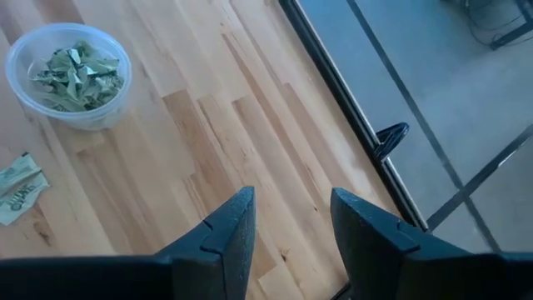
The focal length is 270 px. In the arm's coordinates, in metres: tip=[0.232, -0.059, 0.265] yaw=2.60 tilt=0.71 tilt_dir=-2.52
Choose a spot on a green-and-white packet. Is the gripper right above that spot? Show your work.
Green-and-white packet: pixel (17, 202)
Where the gripper would land: (211, 220)
Offset right in the picture ≈ -0.214 m
Offset up in the picture ≈ 0.015 m
Picture right, in the arm's axes = (cos(yaw), sin(yaw)) = (cos(2.60), sin(2.60)) = (-0.857, 0.516)
Picture up, in the arm's axes = (-sin(yaw), cos(yaw)) = (-0.516, -0.857)
Move = offset right · picture right + offset up · picture up = -0.214 · (-0.857, 0.516) + 0.015 · (-0.516, -0.857) = (0.176, -0.123) m
Target = tip + move = (0.232, -0.059) + (0.176, -0.123) = (0.408, -0.182) m
Length of the move = √(0.176² + (-0.123)²) = 0.215 m
Lined up (within 0.02 m)? 0.215 ≥ 0.02, so no
